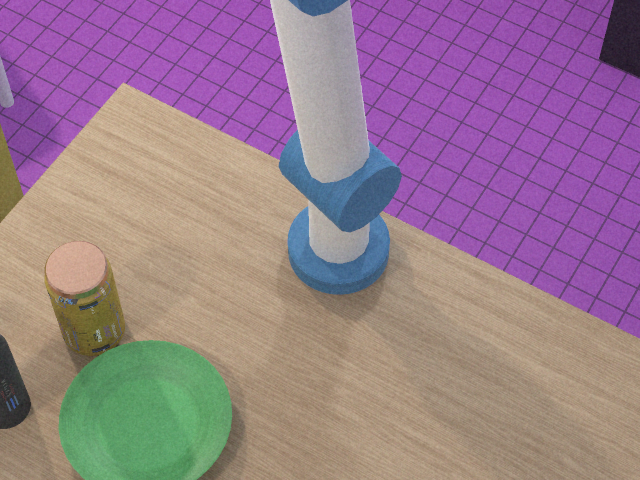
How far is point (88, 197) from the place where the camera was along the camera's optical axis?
1832 mm

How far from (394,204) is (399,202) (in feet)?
0.036

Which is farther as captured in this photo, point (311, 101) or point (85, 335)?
point (85, 335)

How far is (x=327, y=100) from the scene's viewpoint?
4.689 feet

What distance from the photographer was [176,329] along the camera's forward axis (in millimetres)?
1724

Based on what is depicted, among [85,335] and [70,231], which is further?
[70,231]

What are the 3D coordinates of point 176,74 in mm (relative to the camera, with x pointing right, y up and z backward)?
(-296, 341, -2827)

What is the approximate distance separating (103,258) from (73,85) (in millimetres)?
1283

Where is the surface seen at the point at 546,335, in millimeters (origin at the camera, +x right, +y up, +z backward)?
(283, -120, -1718)

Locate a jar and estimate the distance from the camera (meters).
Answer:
(84, 298), 1.590 meters

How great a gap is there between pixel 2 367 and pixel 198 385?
247mm

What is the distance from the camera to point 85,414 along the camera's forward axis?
1.650 m

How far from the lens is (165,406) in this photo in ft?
5.453

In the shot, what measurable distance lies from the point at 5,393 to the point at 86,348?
13.2cm

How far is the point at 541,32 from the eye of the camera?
2.886m

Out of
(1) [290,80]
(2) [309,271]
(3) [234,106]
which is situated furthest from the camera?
(3) [234,106]

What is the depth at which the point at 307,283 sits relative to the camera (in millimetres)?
1749

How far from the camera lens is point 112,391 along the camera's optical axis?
1.672 m
